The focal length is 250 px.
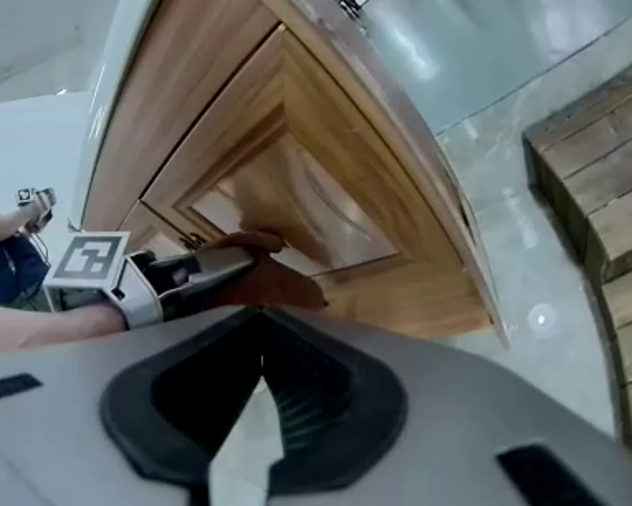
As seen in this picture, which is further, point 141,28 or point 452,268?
point 452,268

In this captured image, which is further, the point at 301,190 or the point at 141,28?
the point at 301,190

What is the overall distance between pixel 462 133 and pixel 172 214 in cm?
62.4

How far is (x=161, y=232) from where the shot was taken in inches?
12.67

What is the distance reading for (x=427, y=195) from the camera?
19.7 cm

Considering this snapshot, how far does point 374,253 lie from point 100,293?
263 millimetres

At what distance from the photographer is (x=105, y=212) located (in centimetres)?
31.1

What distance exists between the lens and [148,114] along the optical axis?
0.160 m

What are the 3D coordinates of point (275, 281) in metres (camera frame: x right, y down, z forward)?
(-0.042, 0.031, 0.264)

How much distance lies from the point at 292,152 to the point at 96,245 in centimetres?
19.1

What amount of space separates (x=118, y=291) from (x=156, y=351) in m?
0.137

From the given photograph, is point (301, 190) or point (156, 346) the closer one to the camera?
point (156, 346)

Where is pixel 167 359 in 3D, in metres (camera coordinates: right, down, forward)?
(-0.041, 0.033, 0.064)

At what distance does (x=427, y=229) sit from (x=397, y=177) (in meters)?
0.067

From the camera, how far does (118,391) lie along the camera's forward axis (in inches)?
1.88

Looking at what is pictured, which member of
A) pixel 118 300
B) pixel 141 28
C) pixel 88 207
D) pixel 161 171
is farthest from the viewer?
pixel 88 207

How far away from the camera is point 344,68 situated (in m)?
0.123

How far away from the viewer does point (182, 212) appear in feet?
0.891

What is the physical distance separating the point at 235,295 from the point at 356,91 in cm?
20.4

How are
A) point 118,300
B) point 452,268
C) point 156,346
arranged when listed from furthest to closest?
point 452,268 → point 118,300 → point 156,346

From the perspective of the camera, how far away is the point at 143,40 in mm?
106

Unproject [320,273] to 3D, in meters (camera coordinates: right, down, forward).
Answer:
(0.006, 0.027, 0.335)

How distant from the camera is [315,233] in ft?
0.885
